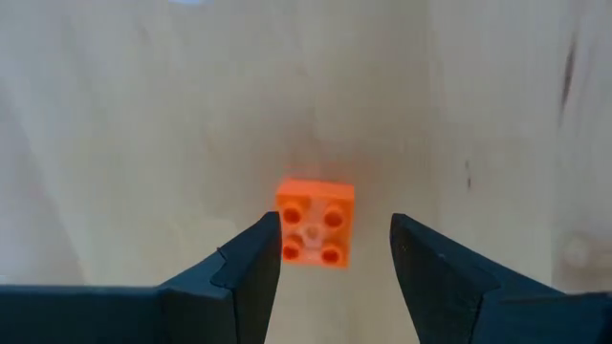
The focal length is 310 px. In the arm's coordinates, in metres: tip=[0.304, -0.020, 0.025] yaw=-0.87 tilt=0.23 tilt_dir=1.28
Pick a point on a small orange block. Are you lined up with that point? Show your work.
Small orange block: pixel (316, 204)
Spot straight below the gripper: (337, 224)
Error right in the picture ≈ -0.008 m
Error up in the picture ≈ 0.008 m
Picture right, in the arm's axes = (cos(yaw), sin(yaw)) = (cos(-0.87), sin(-0.87)) = (0.645, -0.764)
Picture up, in the arm's axes = (-sin(yaw), cos(yaw)) = (0.764, 0.645)
Move = error right * picture right + error up * picture up = -0.008 * (0.645, -0.764) + 0.008 * (0.764, 0.645) = (0.001, 0.011) m
New position = tip + move = (0.304, -0.020) + (0.001, 0.011) = (0.305, -0.009) m
Length of the move = sqrt(0.001^2 + 0.011^2) = 0.011 m
Lined up (within 0.02 m)? 0.011 < 0.02, so yes
